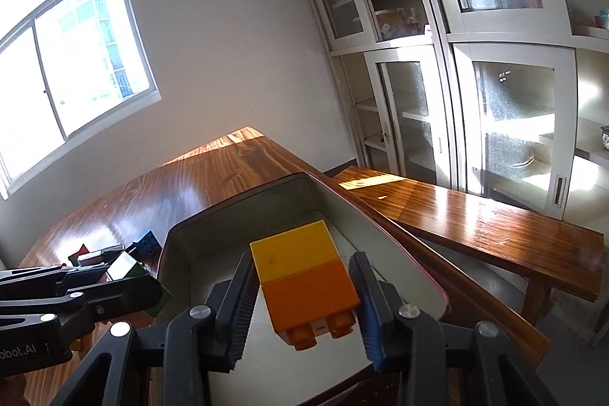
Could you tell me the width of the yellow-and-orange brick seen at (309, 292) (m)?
Something like 0.031 meters.
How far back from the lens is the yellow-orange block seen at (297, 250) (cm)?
10.5 centimeters.
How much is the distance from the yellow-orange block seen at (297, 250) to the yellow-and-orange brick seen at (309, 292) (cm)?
1.8 centimeters
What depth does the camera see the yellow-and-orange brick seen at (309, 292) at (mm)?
93 millimeters.
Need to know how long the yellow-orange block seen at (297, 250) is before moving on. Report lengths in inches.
Around 1.2 inches, longest side.
